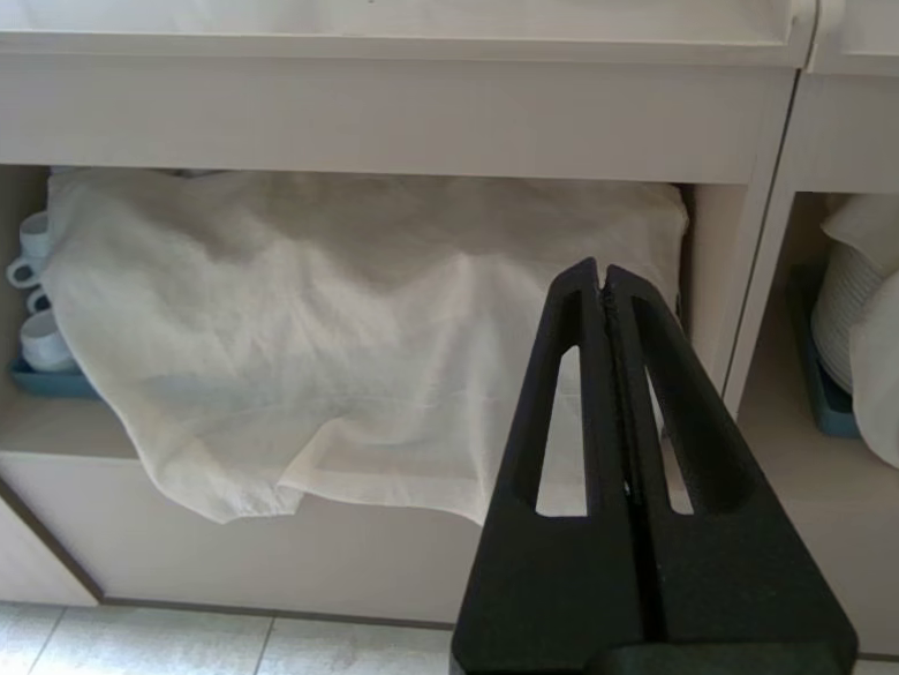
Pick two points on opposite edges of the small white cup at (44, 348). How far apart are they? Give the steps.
True size ≈ 6.9 cm
Edge pixels: (30, 317), (55, 371)
Size in the image = sqrt((55 - 30)^2 + (371 - 317)^2) = 60 px
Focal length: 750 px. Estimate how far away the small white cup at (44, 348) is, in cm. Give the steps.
Distance = focal length * true size / size in the image = 750 * 6.9 / 60 = 86.2 cm
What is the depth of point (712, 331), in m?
0.640
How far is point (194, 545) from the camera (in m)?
0.944
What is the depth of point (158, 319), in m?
0.800
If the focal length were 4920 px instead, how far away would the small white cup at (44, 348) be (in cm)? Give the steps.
Distance = focal length * true size / size in the image = 4920 * 6.9 / 60 = 565.8 cm
